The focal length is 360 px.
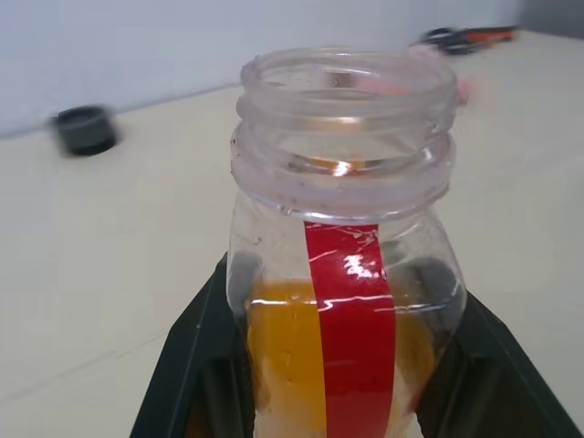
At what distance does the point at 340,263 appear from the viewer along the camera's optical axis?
6.3 cm

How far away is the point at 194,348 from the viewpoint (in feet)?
0.200

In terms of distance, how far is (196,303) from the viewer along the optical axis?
7.0 cm

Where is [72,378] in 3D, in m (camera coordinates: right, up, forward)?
(-0.118, -0.084, 0.193)

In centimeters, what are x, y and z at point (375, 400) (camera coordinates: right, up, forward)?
(1.4, -3.1, 6.3)

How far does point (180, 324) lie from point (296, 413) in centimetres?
2.7

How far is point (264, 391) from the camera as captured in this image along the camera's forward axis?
0.219 ft

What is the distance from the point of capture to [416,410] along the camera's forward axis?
0.234ft

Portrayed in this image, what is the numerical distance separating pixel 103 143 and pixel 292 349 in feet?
1.334

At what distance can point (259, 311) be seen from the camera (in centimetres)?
6.2

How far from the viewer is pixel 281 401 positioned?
0.217ft

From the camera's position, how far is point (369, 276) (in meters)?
0.061

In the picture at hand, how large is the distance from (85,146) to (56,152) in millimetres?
49

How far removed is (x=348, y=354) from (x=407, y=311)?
0.039 ft

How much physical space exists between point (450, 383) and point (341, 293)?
27 millimetres

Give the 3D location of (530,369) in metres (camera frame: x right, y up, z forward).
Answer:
(0.041, -0.025, 0.062)

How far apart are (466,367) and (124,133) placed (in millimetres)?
456

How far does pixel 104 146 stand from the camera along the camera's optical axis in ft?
1.298
